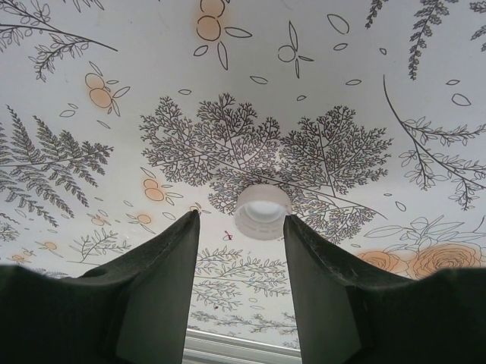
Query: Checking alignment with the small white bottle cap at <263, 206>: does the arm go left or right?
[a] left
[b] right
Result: [b]
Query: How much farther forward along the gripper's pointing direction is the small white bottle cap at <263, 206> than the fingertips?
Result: 11 millimeters
